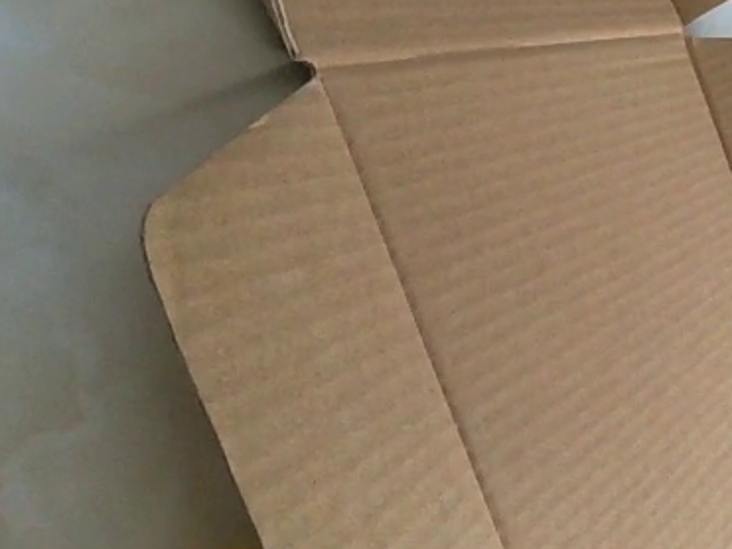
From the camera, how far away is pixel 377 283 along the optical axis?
0.13m

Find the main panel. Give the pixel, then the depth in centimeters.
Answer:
(608, 326), 16.6 centimeters

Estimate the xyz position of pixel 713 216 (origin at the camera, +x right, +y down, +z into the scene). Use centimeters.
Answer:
(9.7, -1.6, 20.8)

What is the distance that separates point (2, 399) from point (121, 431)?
14mm

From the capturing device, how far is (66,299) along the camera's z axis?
10.1 cm

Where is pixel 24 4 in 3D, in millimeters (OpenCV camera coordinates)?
(-44, -35, 109)

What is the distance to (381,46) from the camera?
14.7 centimetres

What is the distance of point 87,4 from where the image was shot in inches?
4.49

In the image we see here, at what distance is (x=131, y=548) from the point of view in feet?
0.32

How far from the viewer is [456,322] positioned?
0.14 metres

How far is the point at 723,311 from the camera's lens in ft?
0.65

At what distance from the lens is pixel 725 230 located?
210 millimetres

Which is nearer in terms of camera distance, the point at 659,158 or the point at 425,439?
the point at 425,439

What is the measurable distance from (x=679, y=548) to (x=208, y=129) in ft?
0.42

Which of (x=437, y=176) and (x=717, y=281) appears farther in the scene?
(x=717, y=281)

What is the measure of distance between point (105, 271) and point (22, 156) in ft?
0.06

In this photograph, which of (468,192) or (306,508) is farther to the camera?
(468,192)

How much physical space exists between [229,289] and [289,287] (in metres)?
0.01
